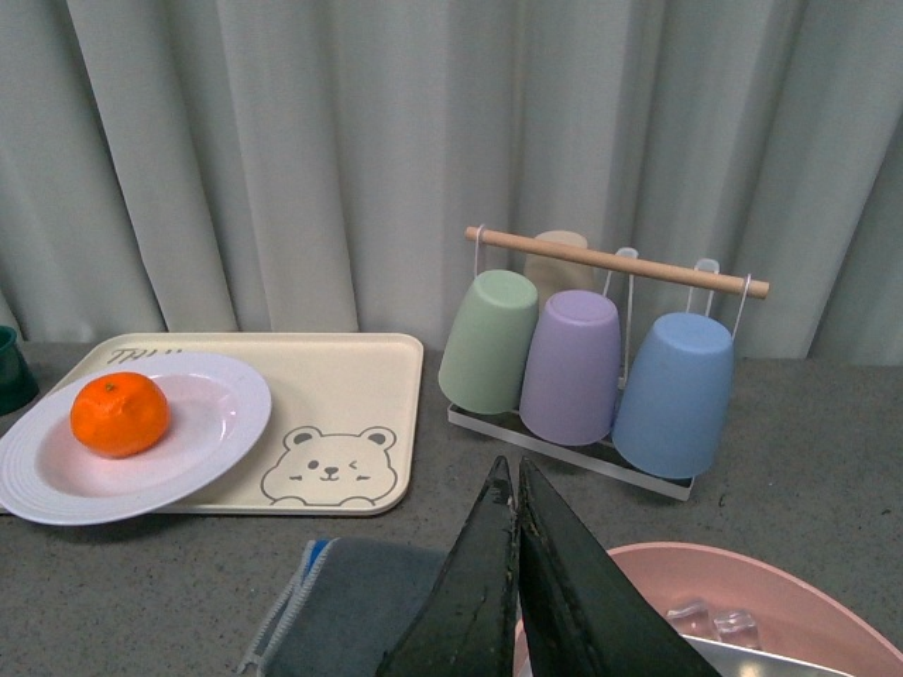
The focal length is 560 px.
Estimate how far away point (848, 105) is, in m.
0.515
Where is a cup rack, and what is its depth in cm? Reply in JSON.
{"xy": [600, 457], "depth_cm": 48.3}
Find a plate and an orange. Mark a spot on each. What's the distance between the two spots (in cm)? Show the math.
Plate: at (58, 483), depth ≈ 45.5 cm
Orange: at (120, 412), depth ≈ 47.3 cm
Gap across the image ≈ 6.9 cm
Depth gap = 47.3 − 45.5 = 1.8 cm
Total distance = √(gap across the image² + depth gap²) = √(6.9² + 1.8²) = 7.1 cm
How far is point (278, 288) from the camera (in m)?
0.627
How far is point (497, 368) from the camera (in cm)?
45.2
